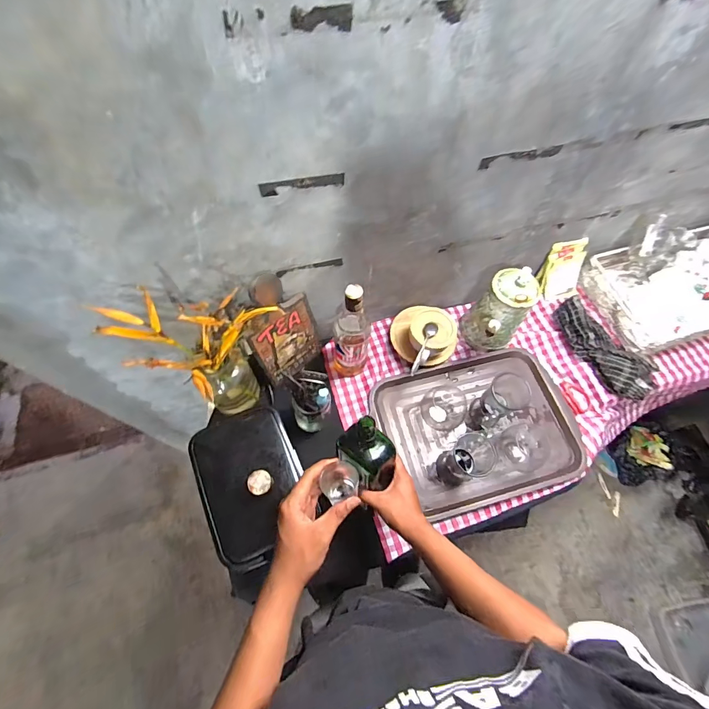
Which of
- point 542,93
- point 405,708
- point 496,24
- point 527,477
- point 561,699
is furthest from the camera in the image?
point 527,477

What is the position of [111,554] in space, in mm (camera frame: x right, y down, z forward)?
(-856, 701, 1333)

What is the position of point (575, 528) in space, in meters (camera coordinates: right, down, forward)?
(0.862, 0.670, 1.453)

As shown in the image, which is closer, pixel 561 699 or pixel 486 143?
pixel 561 699

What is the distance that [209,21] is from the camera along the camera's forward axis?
321 millimetres

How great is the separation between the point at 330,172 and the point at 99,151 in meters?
0.27

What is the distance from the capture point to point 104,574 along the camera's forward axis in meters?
1.31

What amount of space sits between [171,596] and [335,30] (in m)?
1.61

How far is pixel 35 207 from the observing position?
1.412ft

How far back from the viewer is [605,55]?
0.46 m

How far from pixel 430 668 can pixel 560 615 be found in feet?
4.30

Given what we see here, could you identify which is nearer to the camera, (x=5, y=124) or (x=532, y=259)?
(x=5, y=124)

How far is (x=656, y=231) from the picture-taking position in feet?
2.70

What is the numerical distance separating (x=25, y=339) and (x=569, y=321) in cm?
110.7

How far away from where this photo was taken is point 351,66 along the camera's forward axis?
0.39 meters

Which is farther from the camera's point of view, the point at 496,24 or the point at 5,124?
the point at 496,24

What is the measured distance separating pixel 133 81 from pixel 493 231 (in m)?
0.64

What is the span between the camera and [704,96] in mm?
566

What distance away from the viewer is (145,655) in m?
1.23

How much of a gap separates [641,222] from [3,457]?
2.53 meters

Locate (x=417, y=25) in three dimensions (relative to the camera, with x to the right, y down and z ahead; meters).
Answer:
(0.067, -0.345, 0.368)

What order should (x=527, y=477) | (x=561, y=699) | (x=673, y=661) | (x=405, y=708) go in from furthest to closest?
(x=673, y=661) → (x=527, y=477) → (x=405, y=708) → (x=561, y=699)

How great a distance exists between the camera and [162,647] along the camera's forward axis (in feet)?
4.08
